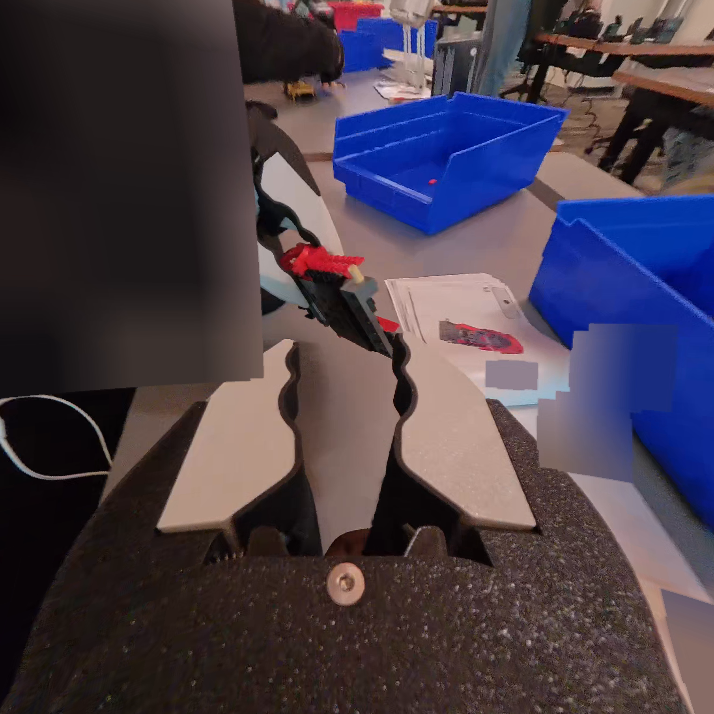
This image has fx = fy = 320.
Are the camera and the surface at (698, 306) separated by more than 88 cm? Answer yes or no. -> no
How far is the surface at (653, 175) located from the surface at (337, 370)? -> approx. 347.2 cm
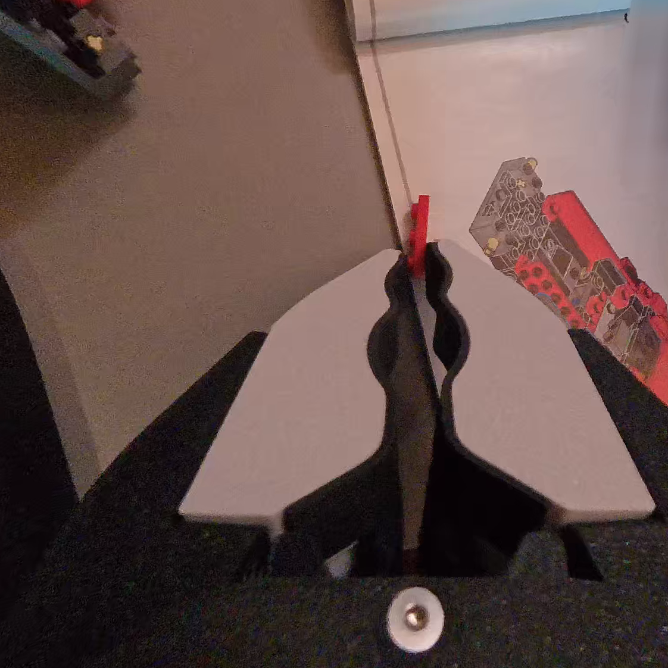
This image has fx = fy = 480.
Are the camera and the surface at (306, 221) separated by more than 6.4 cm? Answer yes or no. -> yes
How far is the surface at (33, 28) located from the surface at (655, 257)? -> approx. 17.7 cm
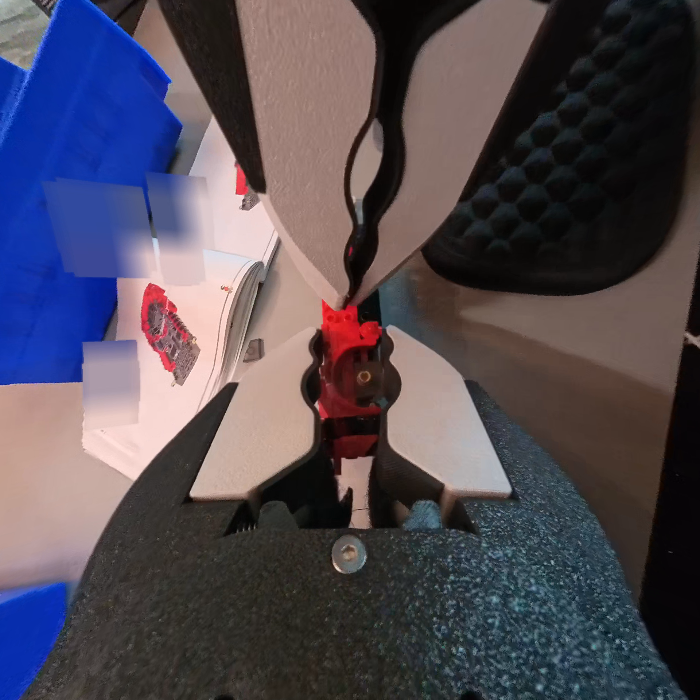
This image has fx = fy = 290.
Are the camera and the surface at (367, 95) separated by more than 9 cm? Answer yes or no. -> no
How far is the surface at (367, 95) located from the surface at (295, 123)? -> approx. 1.7 cm
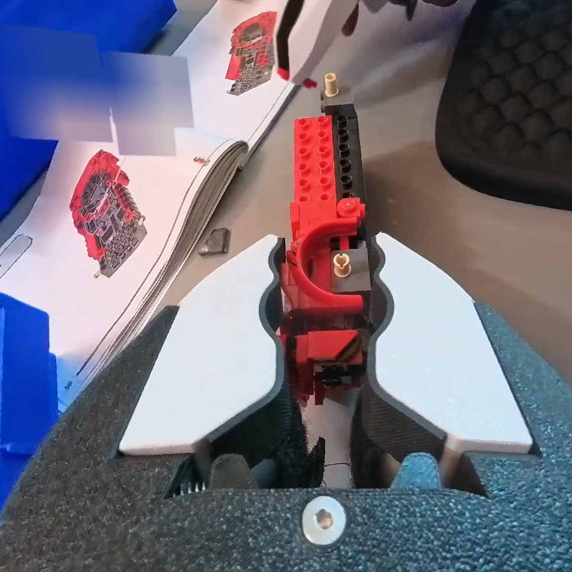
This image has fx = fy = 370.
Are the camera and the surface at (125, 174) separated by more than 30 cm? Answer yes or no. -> no
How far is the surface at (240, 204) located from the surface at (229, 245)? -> approx. 2.8 cm
